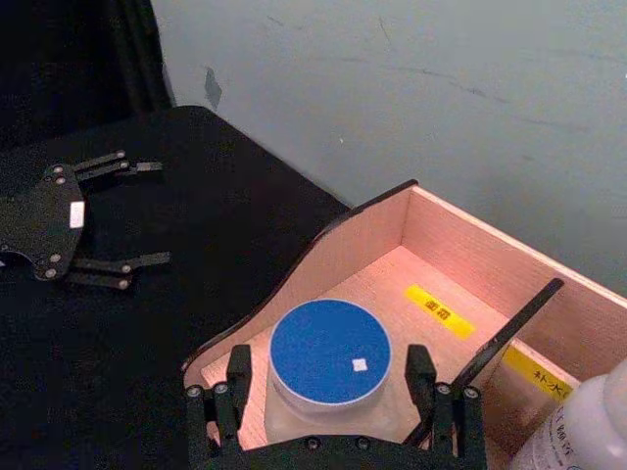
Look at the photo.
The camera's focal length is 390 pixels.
is the watermelon frost at pixel (330, 355) nearer to camera compared to the yellow labels at pixel (440, 309)
Yes or no?
Yes.
is the point at (455, 169) further away than 20 cm from cam
Yes or no?
Yes.
Checking: how far is the point at (344, 393) from my camera right now? (in centimetres) Tell me briefly.
Maybe 13.1 cm.
Depth estimate for the point at (576, 391), please. (in centimetres) Tell me briefly.
Approximately 13.6 cm.
What depth does the camera see the point at (134, 144) at? (in centimetres) Tell me briefly.
62.8 cm.
Let me check the distance from the yellow labels at pixel (440, 309) to the watermelon frost at pixel (330, 355). (in centimetres) Tell me briefly.
Best guess: 13.6 cm.
How far into the scene is the point at (468, 300), counting from the camera? (in centimetres) Tell me briefly.
It's 25.9 cm away.
